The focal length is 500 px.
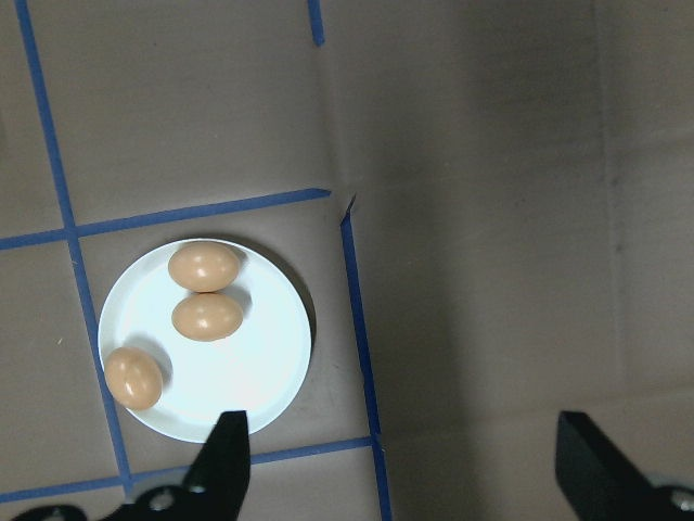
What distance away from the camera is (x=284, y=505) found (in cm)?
47.8

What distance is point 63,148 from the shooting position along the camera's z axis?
42.8cm

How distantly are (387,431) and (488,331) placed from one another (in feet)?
0.434

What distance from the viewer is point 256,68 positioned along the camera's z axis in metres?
0.421

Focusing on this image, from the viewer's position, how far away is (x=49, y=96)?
421 millimetres

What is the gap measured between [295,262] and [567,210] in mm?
245

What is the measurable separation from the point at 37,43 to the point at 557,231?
47.1 cm

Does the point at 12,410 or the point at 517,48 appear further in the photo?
the point at 12,410

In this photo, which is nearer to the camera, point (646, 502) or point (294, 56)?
point (646, 502)

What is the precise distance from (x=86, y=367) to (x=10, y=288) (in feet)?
0.314

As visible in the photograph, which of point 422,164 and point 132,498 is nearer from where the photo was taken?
point 422,164

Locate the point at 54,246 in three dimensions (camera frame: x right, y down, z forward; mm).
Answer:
(-260, -12, 439)

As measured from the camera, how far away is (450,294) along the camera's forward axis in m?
0.453

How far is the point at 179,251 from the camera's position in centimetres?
41.6

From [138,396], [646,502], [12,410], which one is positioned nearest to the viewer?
[646,502]

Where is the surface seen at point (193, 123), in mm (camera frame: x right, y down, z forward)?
(-135, -117, 427)

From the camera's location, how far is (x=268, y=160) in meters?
0.432

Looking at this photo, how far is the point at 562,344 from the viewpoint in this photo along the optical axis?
461mm

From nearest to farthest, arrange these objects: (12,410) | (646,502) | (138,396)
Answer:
(646,502), (138,396), (12,410)

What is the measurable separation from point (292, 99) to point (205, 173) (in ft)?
0.320

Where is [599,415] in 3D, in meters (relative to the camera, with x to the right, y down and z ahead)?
(0.232, 0.145, 0.471)

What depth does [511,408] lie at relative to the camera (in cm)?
46.9

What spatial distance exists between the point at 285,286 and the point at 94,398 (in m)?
0.208
